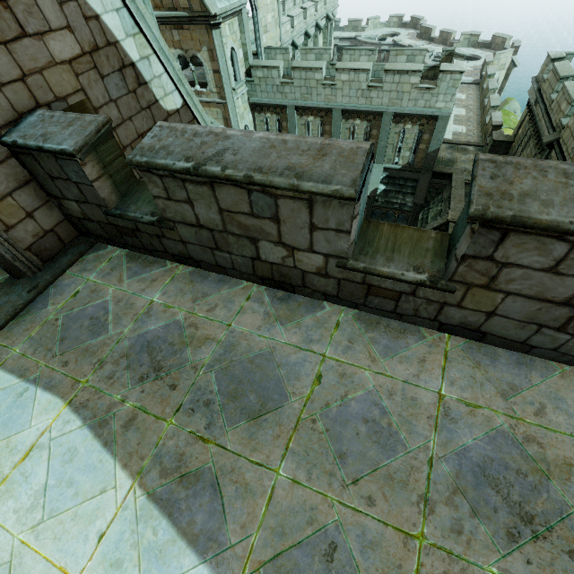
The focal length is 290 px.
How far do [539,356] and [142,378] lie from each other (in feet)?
14.0

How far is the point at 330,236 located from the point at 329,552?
2.60 meters

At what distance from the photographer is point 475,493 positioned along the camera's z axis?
7.73 feet

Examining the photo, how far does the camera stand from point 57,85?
399 cm

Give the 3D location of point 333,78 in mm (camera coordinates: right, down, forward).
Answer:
(2854, -12885, 17734)

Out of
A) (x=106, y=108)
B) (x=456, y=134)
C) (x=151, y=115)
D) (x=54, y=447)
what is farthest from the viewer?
(x=456, y=134)

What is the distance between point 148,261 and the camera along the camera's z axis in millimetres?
4348

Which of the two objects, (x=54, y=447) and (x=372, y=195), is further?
(x=372, y=195)

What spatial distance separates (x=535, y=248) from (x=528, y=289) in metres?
0.45

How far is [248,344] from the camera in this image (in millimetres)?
3352

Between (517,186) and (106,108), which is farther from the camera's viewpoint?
(106,108)

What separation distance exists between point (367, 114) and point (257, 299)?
19.1 metres

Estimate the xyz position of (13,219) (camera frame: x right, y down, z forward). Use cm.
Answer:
(-370, -91, 387)

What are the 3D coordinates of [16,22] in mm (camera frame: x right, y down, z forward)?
(-3244, -3169, 3443)

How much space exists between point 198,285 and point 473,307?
129 inches

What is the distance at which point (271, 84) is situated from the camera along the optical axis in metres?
18.8

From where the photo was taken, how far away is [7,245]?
3.86m

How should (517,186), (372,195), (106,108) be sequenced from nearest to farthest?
(517,186)
(106,108)
(372,195)

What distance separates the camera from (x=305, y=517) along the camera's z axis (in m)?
2.34

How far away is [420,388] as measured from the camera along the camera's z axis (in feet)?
9.53

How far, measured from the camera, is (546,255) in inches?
84.7

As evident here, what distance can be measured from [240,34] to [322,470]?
23.1 meters

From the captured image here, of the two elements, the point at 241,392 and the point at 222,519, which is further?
the point at 241,392
